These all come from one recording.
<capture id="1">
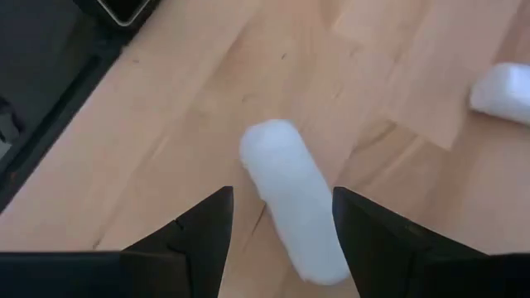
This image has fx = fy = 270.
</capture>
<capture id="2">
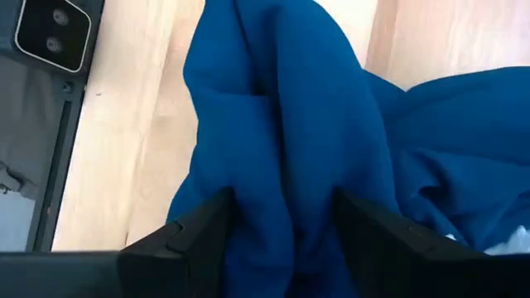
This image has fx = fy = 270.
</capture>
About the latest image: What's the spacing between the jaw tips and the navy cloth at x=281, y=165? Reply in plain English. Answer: roughly 1.3 centimetres
